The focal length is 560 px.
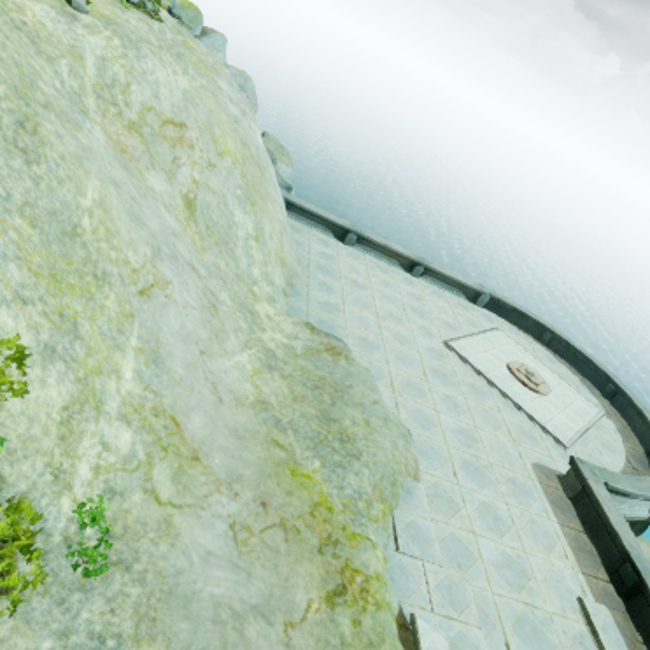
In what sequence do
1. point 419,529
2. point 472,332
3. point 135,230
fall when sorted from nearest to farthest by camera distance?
1. point 135,230
2. point 419,529
3. point 472,332

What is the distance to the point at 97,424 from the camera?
30.7 feet

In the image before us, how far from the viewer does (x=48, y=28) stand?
43.3ft

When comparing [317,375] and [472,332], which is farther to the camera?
[472,332]

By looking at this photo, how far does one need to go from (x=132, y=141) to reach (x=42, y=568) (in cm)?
1042

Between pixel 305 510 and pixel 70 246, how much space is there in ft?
21.6

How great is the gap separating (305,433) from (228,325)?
3276 mm

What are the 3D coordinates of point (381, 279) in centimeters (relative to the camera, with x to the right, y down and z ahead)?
(248, -210, 2471)

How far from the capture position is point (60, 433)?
881 centimetres

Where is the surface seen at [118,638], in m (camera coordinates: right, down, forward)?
(-2.68, 4.02, 7.70)

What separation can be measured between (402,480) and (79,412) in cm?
770

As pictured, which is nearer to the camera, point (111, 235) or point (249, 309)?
point (111, 235)

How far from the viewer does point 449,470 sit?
50.9ft

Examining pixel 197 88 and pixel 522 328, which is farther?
pixel 522 328

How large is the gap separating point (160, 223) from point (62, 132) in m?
3.13

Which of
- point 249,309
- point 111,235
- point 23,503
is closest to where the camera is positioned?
point 23,503

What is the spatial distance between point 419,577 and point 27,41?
46.7 ft

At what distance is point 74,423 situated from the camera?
9042 millimetres

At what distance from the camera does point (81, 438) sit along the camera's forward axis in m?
9.06

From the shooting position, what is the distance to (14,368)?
8.38 metres

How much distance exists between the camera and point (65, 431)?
889 cm

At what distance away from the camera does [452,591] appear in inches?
470

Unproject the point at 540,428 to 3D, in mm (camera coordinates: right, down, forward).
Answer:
(7568, 3534, 20170)
